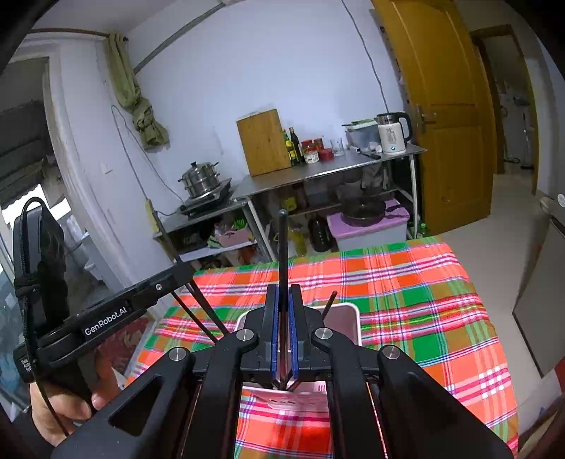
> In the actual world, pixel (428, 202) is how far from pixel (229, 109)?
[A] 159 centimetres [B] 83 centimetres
[A] 159 centimetres
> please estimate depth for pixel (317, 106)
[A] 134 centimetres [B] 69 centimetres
[A] 134 centimetres
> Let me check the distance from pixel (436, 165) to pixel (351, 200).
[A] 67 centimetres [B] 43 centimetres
[A] 67 centimetres
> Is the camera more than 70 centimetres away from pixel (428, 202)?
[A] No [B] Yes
[B] Yes
